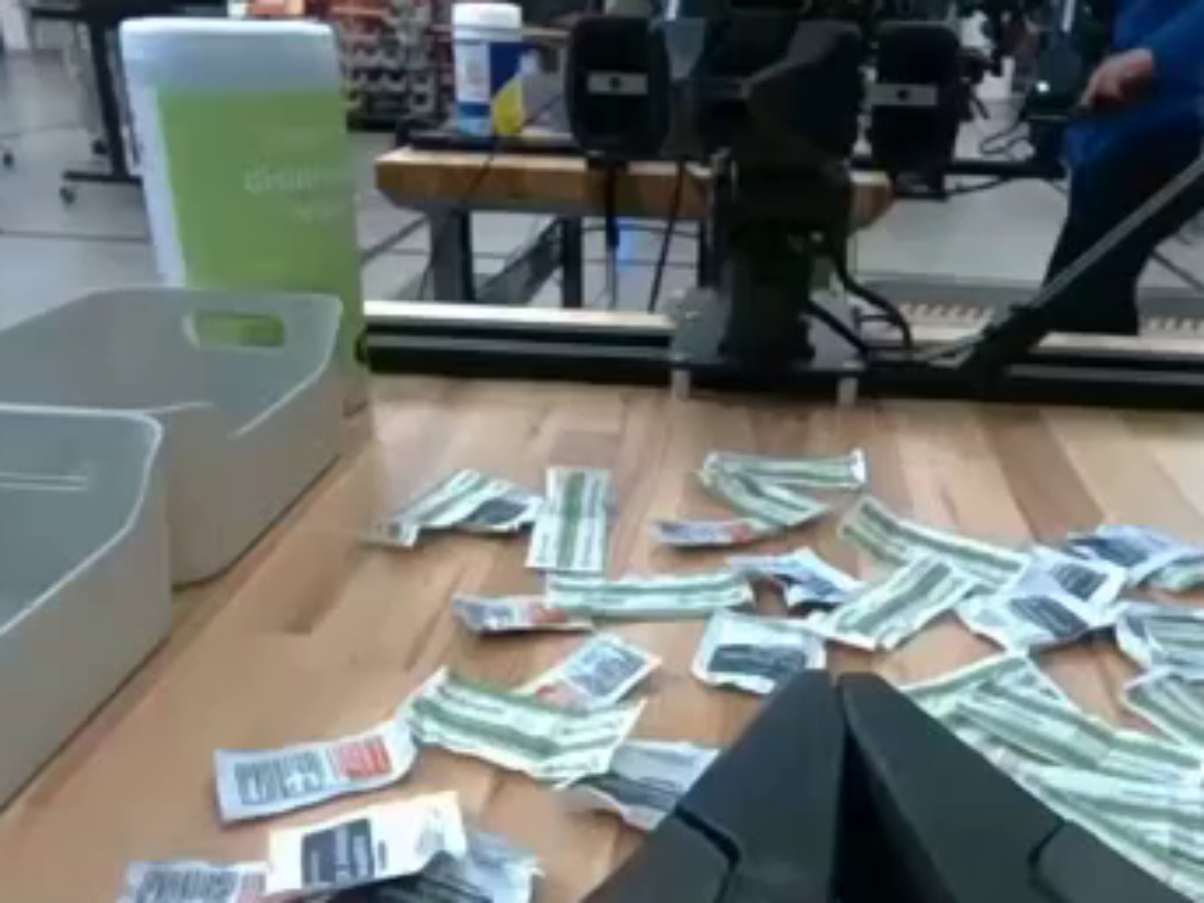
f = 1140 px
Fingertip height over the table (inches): 7
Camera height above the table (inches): 9
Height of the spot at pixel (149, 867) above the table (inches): 0
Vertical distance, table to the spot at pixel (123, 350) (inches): 2
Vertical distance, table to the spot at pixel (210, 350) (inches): 2
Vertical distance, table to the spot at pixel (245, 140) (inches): 6
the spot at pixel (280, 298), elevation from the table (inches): 3
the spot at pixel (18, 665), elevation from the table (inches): 2
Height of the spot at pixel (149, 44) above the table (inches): 8
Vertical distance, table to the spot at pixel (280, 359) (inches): 2
